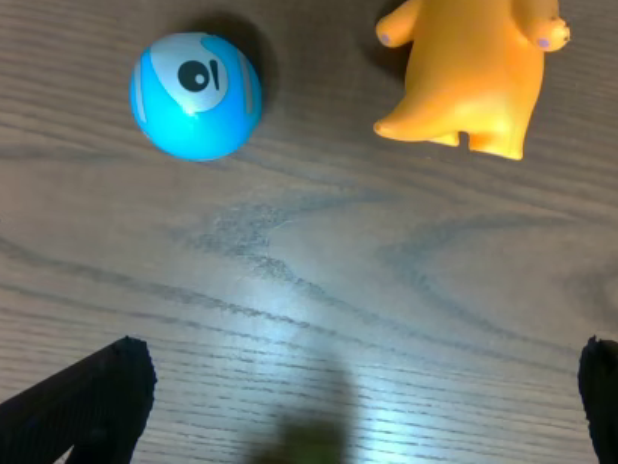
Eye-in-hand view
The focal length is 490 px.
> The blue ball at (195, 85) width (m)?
0.056m
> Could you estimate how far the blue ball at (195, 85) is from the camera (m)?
0.204m
